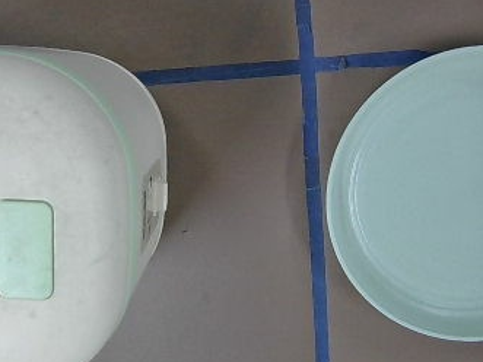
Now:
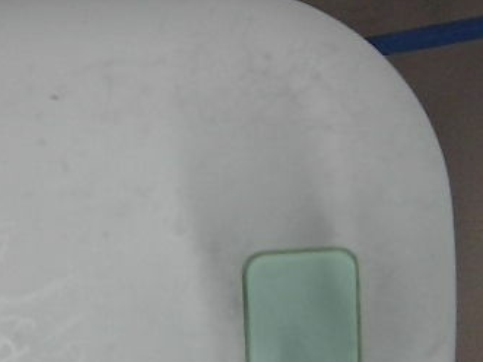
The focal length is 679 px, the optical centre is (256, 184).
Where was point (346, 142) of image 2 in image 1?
[49, 147]
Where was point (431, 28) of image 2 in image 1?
[229, 66]
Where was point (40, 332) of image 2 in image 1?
out of view
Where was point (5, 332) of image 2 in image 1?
out of view
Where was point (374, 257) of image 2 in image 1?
[61, 208]
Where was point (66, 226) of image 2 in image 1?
out of view
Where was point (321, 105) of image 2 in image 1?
[37, 127]
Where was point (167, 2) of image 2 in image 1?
out of view
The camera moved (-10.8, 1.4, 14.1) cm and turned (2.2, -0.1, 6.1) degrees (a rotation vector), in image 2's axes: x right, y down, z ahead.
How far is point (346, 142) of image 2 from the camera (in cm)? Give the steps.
Same point in image 1: (49, 147)
Lens distortion: small
Corrected for the turn = (49, 147) rotated by (-2.2, 0.1, -6.1) degrees = (49, 195)
Shift in x = 49 - 346 = -297 px
Pixels from centre = 49 - 256 = -207 px
Depth = (focal length · move right - pixels from centre · move ahead) / shift = (679 · (-10.8) - (-207) · 14.1) / (-297) = (-7333.2 - (-2918.7)) / (-297) = -4414.5 / (-297) = 14.9 cm
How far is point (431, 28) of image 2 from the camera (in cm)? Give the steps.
Same point in image 1: (229, 66)
Lens distortion: small
Corrected for the turn = (229, 66) rotated by (-2.2, 0.1, -6.1) degrees = (219, 96)
Shift in x = 219 - 431 = -212 px
Pixels from centre = 219 - 256 = -37 px
Depth = (focal length · move right - pixels from centre · move ahead) / shift = (679 · (-10.8) - (-37) · 14.1) / (-212) = (-7333.2 - (-521.7)) / (-212) = -6811.5 / (-212) = 32.1 cm
